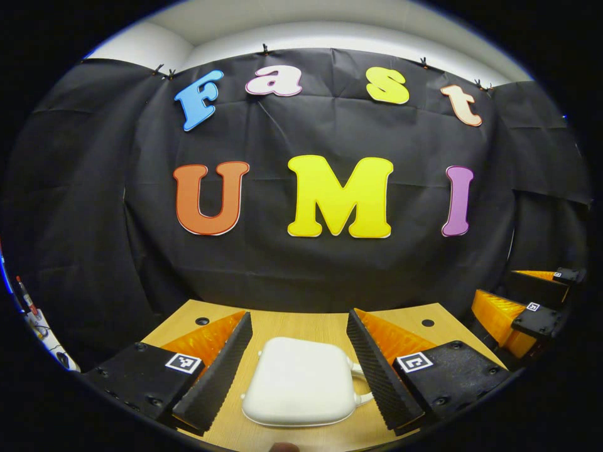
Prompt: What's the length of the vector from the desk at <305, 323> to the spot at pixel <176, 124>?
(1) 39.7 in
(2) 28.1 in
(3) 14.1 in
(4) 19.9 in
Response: 1

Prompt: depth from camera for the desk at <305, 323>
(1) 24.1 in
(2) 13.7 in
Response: 1

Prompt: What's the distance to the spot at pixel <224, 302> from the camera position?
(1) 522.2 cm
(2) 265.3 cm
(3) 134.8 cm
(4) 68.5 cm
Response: 4

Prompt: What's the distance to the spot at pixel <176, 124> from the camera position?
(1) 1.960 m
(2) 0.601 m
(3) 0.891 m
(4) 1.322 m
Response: 2

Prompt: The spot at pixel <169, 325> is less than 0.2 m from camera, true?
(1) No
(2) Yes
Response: 1

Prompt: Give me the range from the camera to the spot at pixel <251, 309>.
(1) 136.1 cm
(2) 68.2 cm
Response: 2

